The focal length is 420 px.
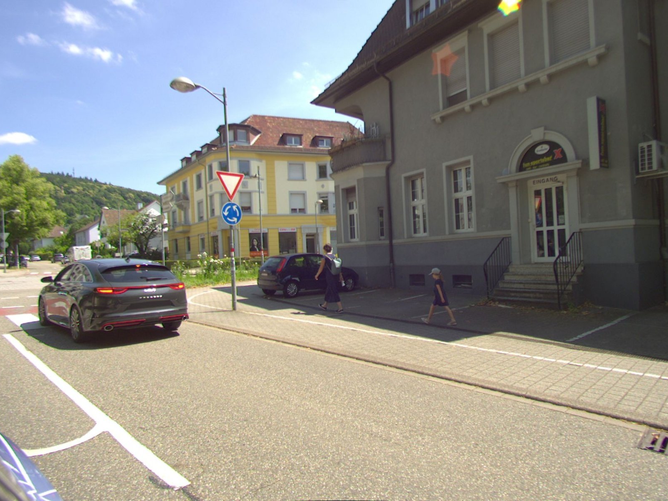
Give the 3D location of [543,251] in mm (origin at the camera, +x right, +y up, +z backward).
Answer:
(5736, -14, -11248)

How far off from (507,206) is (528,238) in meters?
1.03

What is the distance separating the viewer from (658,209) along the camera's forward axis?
32.6 ft

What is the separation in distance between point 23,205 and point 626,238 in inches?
2330

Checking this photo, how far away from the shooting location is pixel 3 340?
7549 millimetres

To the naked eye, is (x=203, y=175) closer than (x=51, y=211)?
Yes

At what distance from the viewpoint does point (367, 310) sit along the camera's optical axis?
35.6 ft

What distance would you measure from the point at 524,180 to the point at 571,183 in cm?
146

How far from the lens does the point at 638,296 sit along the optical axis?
9084 millimetres

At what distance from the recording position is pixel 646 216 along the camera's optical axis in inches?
374

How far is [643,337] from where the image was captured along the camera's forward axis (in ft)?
22.4

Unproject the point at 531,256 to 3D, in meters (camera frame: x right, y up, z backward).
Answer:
(5.50, -0.17, -11.46)

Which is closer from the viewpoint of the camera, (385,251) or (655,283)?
(655,283)

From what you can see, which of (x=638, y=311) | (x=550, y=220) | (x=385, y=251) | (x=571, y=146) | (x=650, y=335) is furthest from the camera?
(x=385, y=251)

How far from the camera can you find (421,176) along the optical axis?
48.6 feet

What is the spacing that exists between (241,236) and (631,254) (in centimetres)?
3513

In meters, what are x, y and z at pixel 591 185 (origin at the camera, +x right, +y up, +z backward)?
(6.19, 1.50, -9.86)

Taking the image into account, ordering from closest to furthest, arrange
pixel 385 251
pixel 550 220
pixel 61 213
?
pixel 550 220
pixel 385 251
pixel 61 213

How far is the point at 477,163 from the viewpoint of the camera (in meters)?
12.6

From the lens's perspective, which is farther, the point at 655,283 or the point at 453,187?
the point at 453,187

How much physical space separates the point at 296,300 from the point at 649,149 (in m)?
10.1

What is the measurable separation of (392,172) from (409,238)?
2558 millimetres

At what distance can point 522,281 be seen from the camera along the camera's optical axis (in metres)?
11.0
